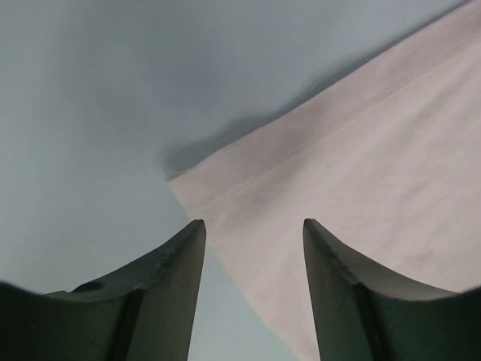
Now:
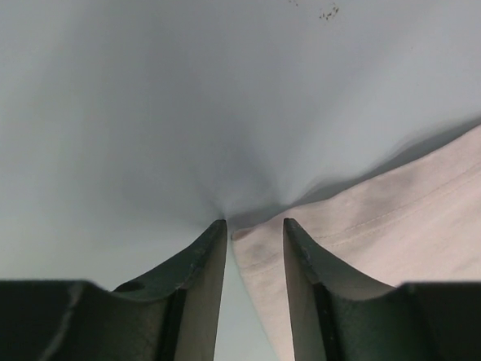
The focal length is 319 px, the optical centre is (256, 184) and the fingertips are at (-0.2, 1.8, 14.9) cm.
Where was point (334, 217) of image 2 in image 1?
[257, 151]
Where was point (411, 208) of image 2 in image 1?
[325, 135]
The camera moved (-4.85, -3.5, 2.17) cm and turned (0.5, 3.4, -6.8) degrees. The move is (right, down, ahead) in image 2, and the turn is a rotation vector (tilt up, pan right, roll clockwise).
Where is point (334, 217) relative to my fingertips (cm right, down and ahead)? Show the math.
Same point in image 1: (257, 151)
Lens distortion: small
Corrected for the turn = (257, 151) rotated by (-0.5, -3.4, 6.8) degrees = (242, 153)
Parallax in x = 242 - 334 = -92 px
Pixels from centre = 242 - 256 = -14 px
Depth = (focal length * move right - pixels from centre * move ahead) / parallax = (319 * (-4.85) - (-14) * 2.17) / (-92) = (-1547.15 - (-30.38)) / (-92) = -1516.77 / (-92) = 16.5 cm
Right of the camera = (x - centre x) * depth / focal length = (334 - 256) * 16.5 / 319 = 4.0 cm
Down from the camera = (y - centre y) * depth / focal length = (217 - 184) * 16.5 / 319 = 1.7 cm
From the fingertips = (right, down, depth) - fingertips = (4.0, 1.7, 16.5) - (-0.2, 1.8, 14.9) = (4.2, -0.1, 1.6) cm
Would closing now pinch that exact spot? maybe
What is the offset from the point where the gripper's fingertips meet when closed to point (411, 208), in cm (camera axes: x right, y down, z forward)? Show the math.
Same point in image 1: (325, 135)
Lens distortion: small
Corrected for the turn = (325, 135) rotated by (-0.5, -3.4, 6.8) degrees = (310, 146)
Parallax in x = 310 - 411 = -101 px
Pixels from centre = 310 - 256 = 54 px
Depth = (focal length * move right - pixels from centre * move ahead) / parallax = (319 * (-4.85) - 54 * 2.17) / (-101) = (-1547.15 - 117.18) / (-101) = -1664.33 / (-101) = 16.5 cm
Right of the camera = (x - centre x) * depth / focal length = (411 - 256) * 16.5 / 319 = 8.0 cm
Down from the camera = (y - centre y) * depth / focal length = (208 - 184) * 16.5 / 319 = 1.2 cm
From the fingertips = (right, down, depth) - fingertips = (8.0, 1.2, 16.5) - (-0.2, 1.8, 14.9) = (8.2, -0.6, 1.6) cm
Would closing now pinch that exact spot? no
